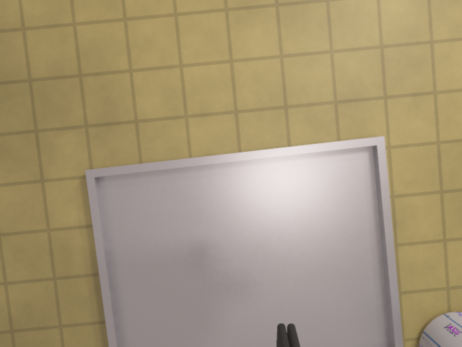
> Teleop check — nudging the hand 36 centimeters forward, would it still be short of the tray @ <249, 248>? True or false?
False
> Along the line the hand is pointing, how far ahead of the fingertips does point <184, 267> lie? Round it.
About 18 centimeters, forward only.
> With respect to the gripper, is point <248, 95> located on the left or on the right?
Hmm, left.
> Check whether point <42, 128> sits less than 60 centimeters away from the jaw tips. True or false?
True
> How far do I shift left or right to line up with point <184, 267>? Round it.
Around 7 centimeters to the left.
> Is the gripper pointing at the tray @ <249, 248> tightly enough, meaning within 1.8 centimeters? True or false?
False
